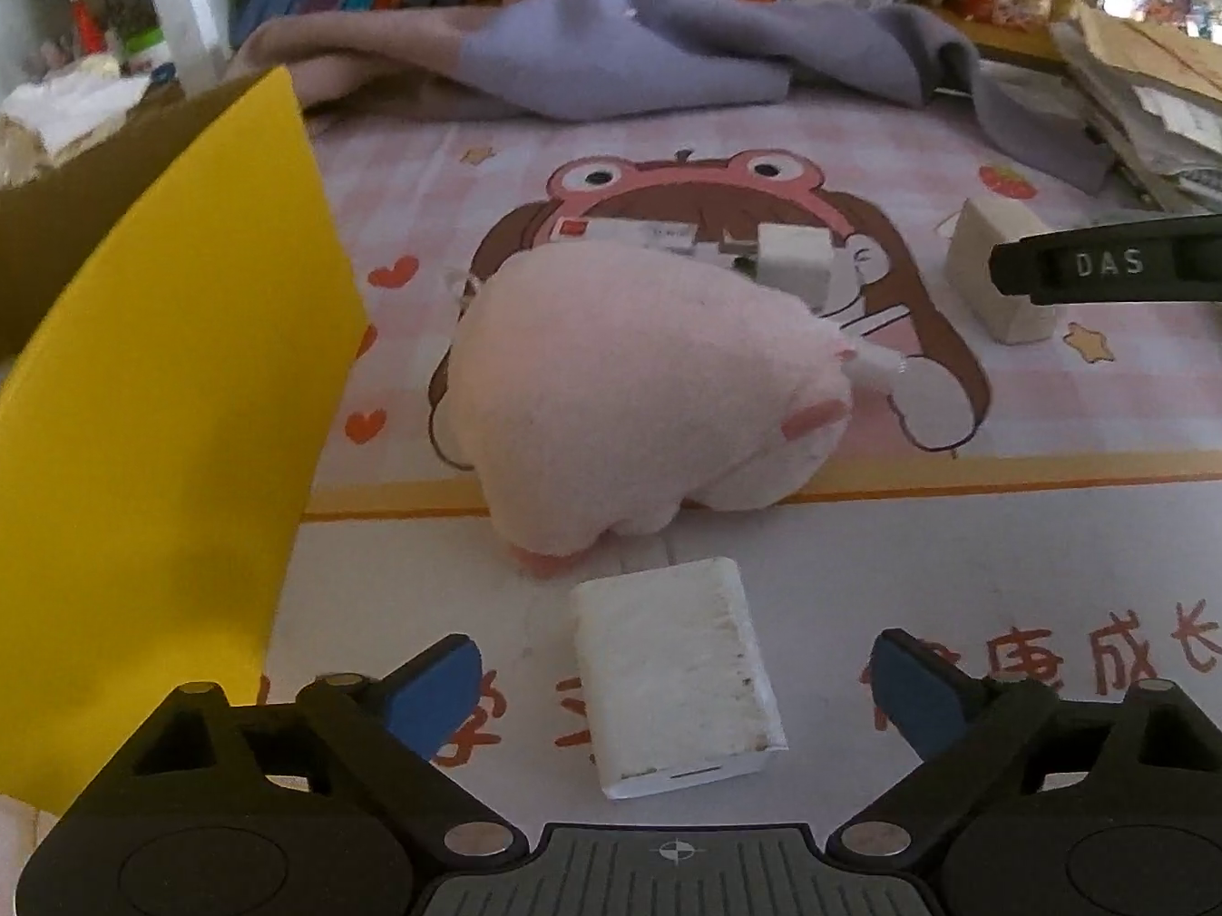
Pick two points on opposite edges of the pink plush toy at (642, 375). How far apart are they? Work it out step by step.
True span ≈ 7.2 cm
Edges: (599, 241), (683, 502)
Span in pixels = √((683 − 599)² + (502 − 241)²) = 274 px
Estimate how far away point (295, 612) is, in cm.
18.2
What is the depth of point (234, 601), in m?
0.158
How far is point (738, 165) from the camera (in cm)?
32.7
